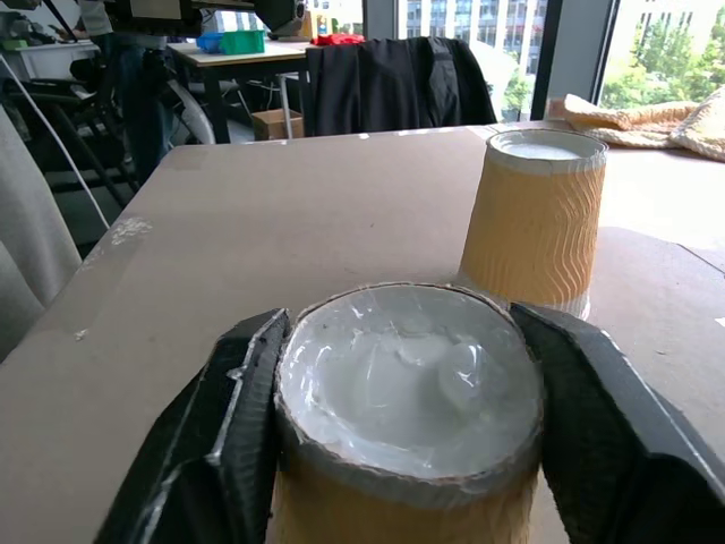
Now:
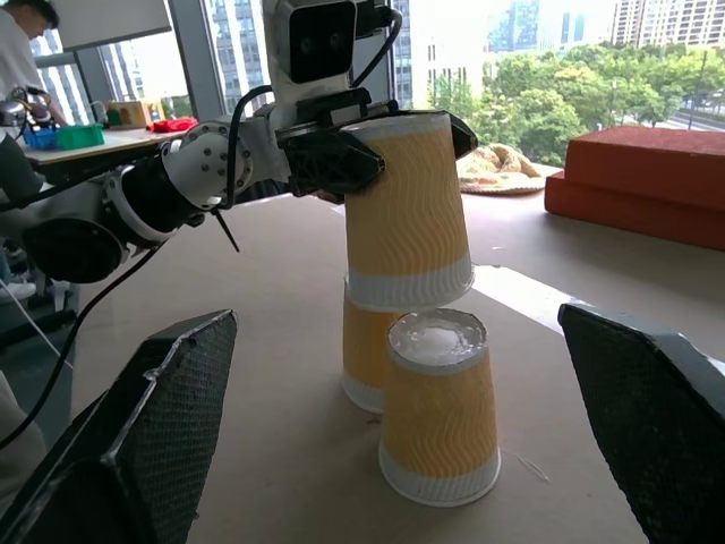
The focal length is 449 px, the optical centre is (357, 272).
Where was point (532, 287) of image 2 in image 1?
out of view
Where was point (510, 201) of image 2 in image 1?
out of view
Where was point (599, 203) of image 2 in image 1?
out of view
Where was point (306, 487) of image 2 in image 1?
out of view
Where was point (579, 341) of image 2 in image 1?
on the gripper
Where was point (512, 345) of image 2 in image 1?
out of view
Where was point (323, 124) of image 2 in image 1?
out of view
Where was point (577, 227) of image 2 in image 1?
out of view
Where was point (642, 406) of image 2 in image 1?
on the gripper
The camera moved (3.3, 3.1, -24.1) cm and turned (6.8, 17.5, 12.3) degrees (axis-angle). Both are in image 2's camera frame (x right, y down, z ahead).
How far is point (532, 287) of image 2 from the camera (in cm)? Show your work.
Same point in image 1: out of view, so can't triangulate
Depth ≈ 42.3 cm
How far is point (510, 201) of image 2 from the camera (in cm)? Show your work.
Same point in image 1: out of view, so can't triangulate
Depth ≈ 66.4 cm
